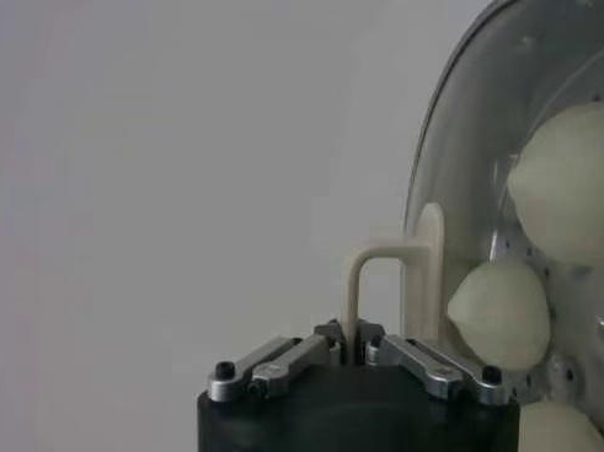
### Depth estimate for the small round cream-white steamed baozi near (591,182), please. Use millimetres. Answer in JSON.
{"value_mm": 163}

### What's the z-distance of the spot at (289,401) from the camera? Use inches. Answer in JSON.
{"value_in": 5.8}

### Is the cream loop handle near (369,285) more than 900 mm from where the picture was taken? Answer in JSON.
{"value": false}

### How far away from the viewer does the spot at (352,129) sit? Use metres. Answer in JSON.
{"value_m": 0.504}

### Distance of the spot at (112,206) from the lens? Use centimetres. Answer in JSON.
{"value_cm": 52.3}

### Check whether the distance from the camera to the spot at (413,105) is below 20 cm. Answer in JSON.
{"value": false}

